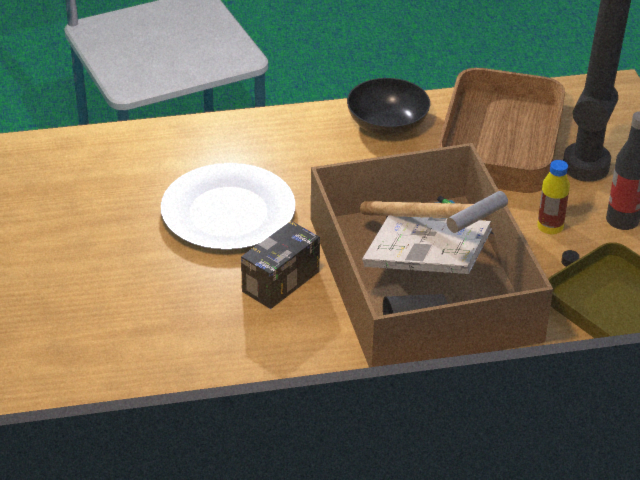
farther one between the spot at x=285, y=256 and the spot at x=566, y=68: The spot at x=566, y=68
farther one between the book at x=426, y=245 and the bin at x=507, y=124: The bin
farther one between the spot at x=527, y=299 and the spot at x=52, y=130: The spot at x=52, y=130
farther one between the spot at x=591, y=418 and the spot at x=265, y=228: The spot at x=265, y=228
